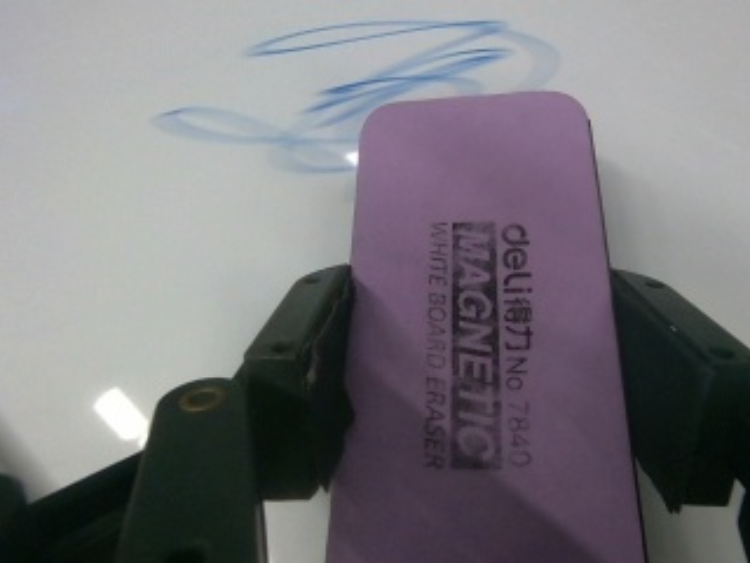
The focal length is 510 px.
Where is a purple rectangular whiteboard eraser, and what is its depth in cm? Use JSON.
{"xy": [483, 477], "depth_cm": 7.7}
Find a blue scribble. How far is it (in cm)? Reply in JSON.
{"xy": [315, 144], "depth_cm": 15.0}
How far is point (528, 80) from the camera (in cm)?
15.0
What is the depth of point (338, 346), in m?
0.08
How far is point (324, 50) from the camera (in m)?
0.16
